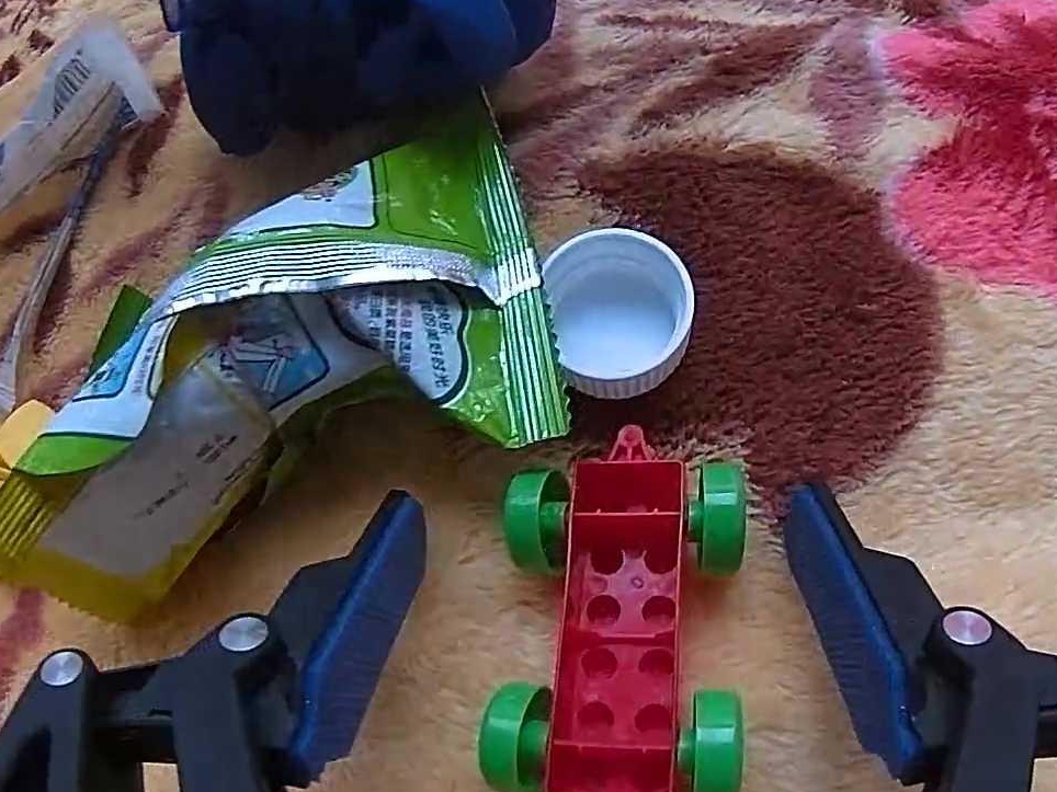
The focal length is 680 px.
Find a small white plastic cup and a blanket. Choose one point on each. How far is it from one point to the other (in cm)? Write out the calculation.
Small white plastic cup: at (620, 289), depth ≈ 13.0 cm
Blanket: at (991, 96), depth ≈ 16.1 cm
Gap across the image ≈ 12.3 cm
Depth gap = 16.1 − 13.0 = 3.1 cm
Total distance = √(gap across the image² + depth gap²) = √(12.3² + 3.1²) = 12.7 cm
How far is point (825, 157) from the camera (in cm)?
15.5
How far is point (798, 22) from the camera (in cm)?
18.3
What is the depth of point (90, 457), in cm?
8.4
